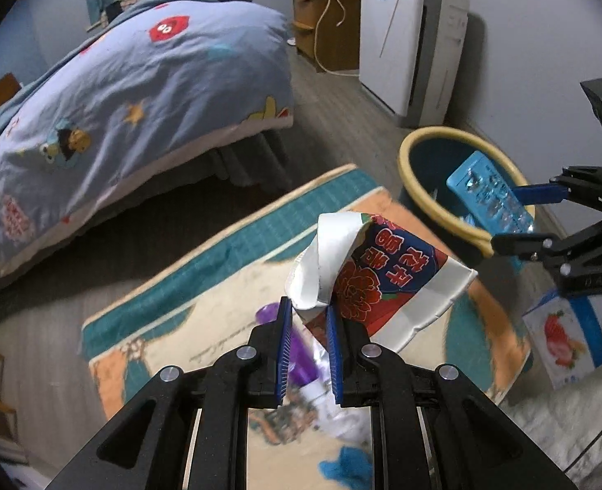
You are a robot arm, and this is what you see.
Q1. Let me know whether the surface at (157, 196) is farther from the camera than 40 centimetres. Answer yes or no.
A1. yes

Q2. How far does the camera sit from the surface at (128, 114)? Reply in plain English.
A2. The distance between the camera and the surface at (128, 114) comes out to 32.6 centimetres.

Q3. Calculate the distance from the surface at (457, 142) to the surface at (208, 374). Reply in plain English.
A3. A string stretched from the surface at (457, 142) to the surface at (208, 374) would measure 52.9 centimetres.

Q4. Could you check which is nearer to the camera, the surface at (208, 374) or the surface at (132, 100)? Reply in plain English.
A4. Comparing the surface at (208, 374) with the surface at (132, 100), the nearer to the camera is the surface at (208, 374).

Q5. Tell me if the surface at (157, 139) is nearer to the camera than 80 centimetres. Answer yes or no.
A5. yes

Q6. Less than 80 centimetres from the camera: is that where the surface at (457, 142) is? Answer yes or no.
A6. yes

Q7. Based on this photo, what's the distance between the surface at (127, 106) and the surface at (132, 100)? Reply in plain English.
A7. A straight line from the surface at (127, 106) to the surface at (132, 100) would be 1.6 centimetres long.

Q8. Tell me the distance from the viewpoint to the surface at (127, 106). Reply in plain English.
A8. The distance between the lens and the surface at (127, 106) is 31.7 centimetres.

